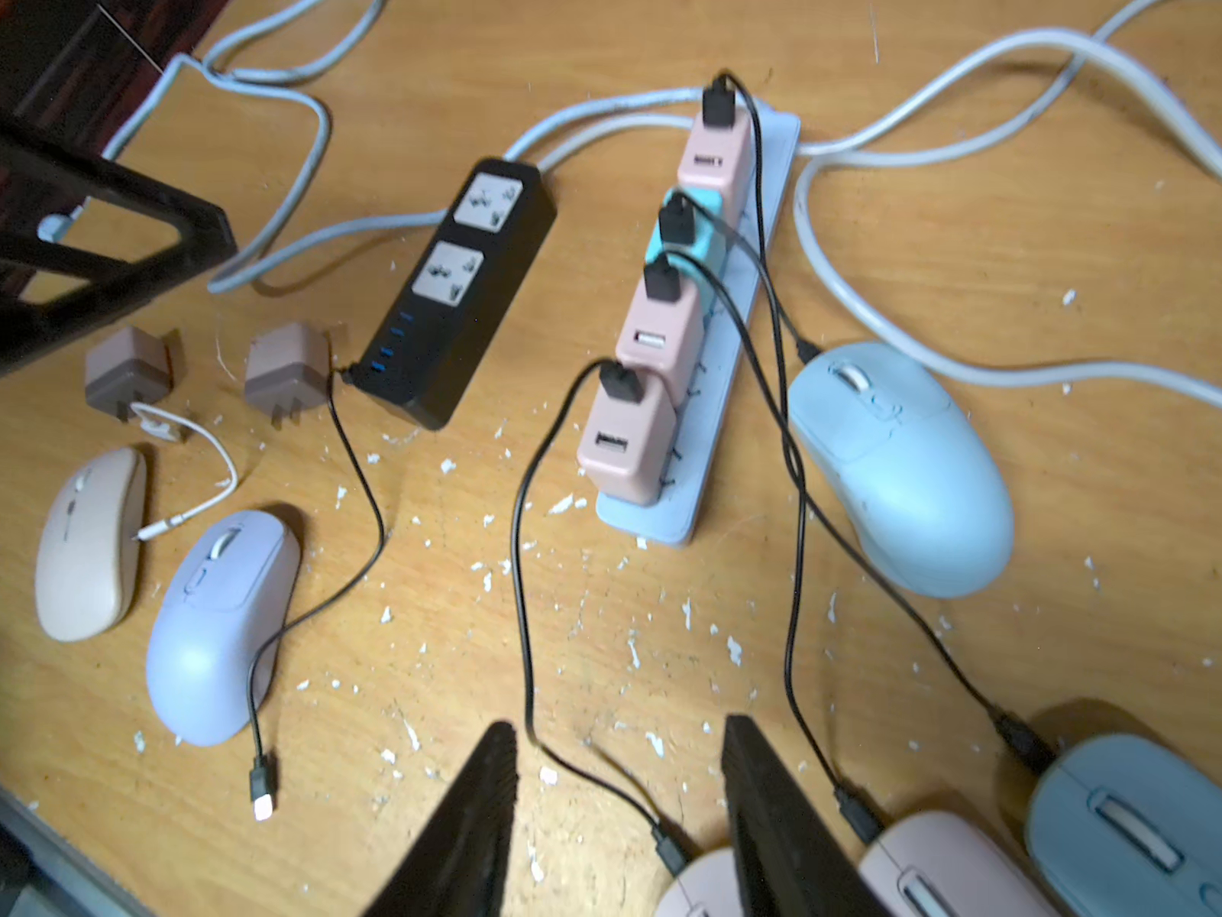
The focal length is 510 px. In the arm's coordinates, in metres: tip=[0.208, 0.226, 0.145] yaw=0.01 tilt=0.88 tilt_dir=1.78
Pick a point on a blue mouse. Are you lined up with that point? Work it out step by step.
Blue mouse: pixel (1149, 834)
Going straight down, the gripper lands at: (694, 711)
Gap right in the picture: about 0.139 m
Gap up in the picture: about -0.028 m
Picture right, in the arm's axes = (cos(yaw), sin(yaw)) = (cos(0.01), sin(0.01)) = (1.000, 0.010)
Picture up, in the arm's axes = (-sin(yaw), cos(yaw)) = (-0.010, 1.000)
Move = gap right * picture right + gap up * picture up = 0.139 * (1.000, 0.010) + (-0.028) * (-0.010, 1.000) = (0.139, -0.027) m
Goal = tip + move = (0.208, 0.226) + (0.139, -0.027) = (0.347, 0.199) m
Length of the move = sqrt(0.139^2 + (-0.027)^2) = 0.142 m
Lined up (within 0.02 m)? 0.142 >= 0.02, so no
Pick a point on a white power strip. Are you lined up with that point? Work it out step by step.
White power strip: pixel (657, 509)
Going straight down, the gripper lands at: (694, 711)
Gap right in the picture: about -0.009 m
Gap up in the picture: about 0.076 m
Picture right, in the arm's axes = (cos(yaw), sin(yaw)) = (cos(0.01), sin(0.01)) = (1.000, 0.010)
Picture up, in the arm's axes = (-sin(yaw), cos(yaw)) = (-0.010, 1.000)
Move = gap right * picture right + gap up * picture up = -0.009 * (1.000, 0.010) + 0.076 * (-0.010, 1.000) = (-0.010, 0.076) m
Goal = tip + move = (0.208, 0.226) + (-0.010, 0.076) = (0.198, 0.302) m
Length of the move = sqrt((-0.010)^2 + 0.076^2) = 0.077 m
Lined up (within 0.02 m)? 0.077 >= 0.02, so no
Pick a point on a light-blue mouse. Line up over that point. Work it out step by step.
Light-blue mouse: pixel (905, 467)
Going straight down, the gripper lands at: (694, 711)
Gap right in the picture: about 0.089 m
Gap up in the picture: about 0.085 m
Picture right, in the arm's axes = (cos(yaw), sin(yaw)) = (cos(0.01), sin(0.01)) = (1.000, 0.010)
Picture up, in the arm's axes = (-sin(yaw), cos(yaw)) = (-0.010, 1.000)
Move = gap right * picture right + gap up * picture up = 0.089 * (1.000, 0.010) + 0.085 * (-0.010, 1.000) = (0.088, 0.086) m
Goal = tip + move = (0.208, 0.226) + (0.088, 0.086) = (0.296, 0.312) m
Length of the move = sqrt(0.088^2 + 0.086^2) = 0.123 m
Lined up before the move (within 0.02 m)? 0.123 >= 0.02, so no
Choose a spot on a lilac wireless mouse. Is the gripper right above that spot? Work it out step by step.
Lilac wireless mouse: pixel (222, 626)
Going straight down, the gripper lands at: (694, 711)
Gap right in the picture: about -0.226 m
Gap up in the picture: about 0.032 m
Picture right, in the arm's axes = (cos(yaw), sin(yaw)) = (cos(0.01), sin(0.01)) = (1.000, 0.010)
Picture up, in the arm's axes = (-sin(yaw), cos(yaw)) = (-0.010, 1.000)
Move = gap right * picture right + gap up * picture up = -0.226 * (1.000, 0.010) + 0.032 * (-0.010, 1.000) = (-0.226, 0.030) m
Goal = tip + move = (0.208, 0.226) + (-0.226, 0.030) = (-0.018, 0.256) m
Length of the move = sqrt((-0.226)^2 + 0.030^2) = 0.228 m
Lined up (within 0.02 m)? 0.228 >= 0.02, so no
